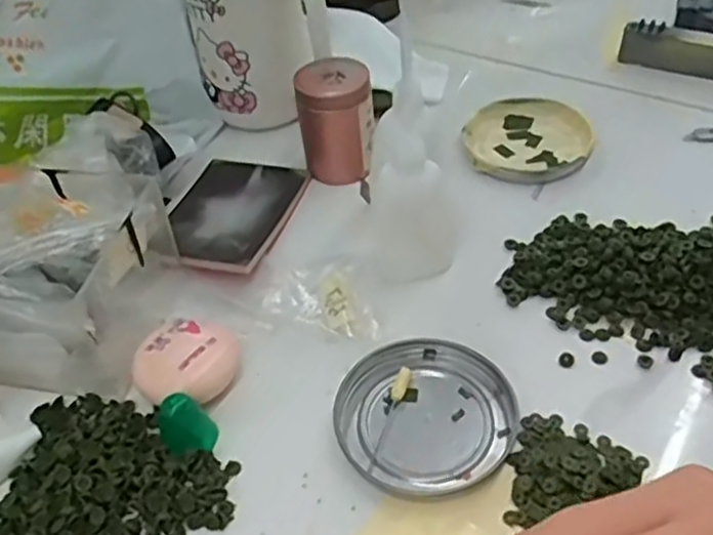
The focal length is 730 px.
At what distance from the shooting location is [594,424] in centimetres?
32.3

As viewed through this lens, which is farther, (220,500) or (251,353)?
(251,353)

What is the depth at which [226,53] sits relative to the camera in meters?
0.462

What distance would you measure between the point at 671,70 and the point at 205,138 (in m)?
0.328

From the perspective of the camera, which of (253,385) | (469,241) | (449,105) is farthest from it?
(449,105)

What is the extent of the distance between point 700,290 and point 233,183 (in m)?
0.274

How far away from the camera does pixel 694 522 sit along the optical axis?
170mm

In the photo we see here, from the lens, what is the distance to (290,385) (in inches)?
13.69

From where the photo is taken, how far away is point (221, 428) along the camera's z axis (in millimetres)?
336

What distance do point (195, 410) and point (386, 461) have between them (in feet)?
0.286

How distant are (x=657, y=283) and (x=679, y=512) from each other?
206 millimetres

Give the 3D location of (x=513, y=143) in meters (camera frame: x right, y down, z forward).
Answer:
(0.101, -0.080, 0.473)

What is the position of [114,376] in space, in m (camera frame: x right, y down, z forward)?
(-0.117, 0.053, 0.356)

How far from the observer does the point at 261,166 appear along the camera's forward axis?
46.7 centimetres

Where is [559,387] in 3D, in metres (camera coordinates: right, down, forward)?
(0.094, 0.055, 0.337)

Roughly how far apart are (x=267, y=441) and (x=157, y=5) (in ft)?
1.019

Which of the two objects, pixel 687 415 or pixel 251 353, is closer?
pixel 687 415

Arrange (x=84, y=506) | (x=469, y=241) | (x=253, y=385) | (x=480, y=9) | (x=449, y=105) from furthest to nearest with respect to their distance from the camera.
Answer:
(x=480, y=9) → (x=449, y=105) → (x=469, y=241) → (x=253, y=385) → (x=84, y=506)

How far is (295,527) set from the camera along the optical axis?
0.991 ft

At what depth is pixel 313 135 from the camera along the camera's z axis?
1.453 ft

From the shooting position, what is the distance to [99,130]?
1.332ft

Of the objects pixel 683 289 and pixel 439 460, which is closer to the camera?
pixel 439 460

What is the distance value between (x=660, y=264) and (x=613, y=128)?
195mm
